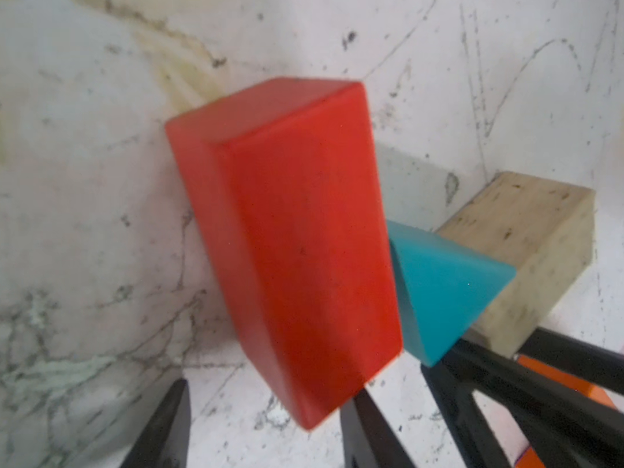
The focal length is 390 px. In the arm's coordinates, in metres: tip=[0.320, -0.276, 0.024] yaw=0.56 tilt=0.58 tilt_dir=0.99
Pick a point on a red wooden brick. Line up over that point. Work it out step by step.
Red wooden brick: pixel (296, 233)
Going straight down, the gripper lands at: (243, 370)
Gap right in the image ≈ -0.005 m, after correcting for the viewing angle (in raw pixels, the point is right of the landing spot)
Gap up in the image ≈ 0.048 m
Image right, in the arm's axes = (cos(yaw), sin(yaw)) = (cos(0.56), sin(0.56)) = (0.847, 0.531)
Image up, in the arm's axes = (-sin(yaw), cos(yaw)) = (-0.531, 0.847)
Move = gap right * image right + gap up * image up = -0.005 * (0.847, 0.531) + 0.048 * (-0.531, 0.847) = (-0.030, 0.038) m
Target = tip + move = (0.320, -0.276) + (-0.030, 0.038) = (0.290, -0.238) m
Distance to move = sqrt((-0.030)^2 + 0.038^2) = 0.048 m
Already lined up (within 0.02 m)? 0.048 >= 0.02, so no
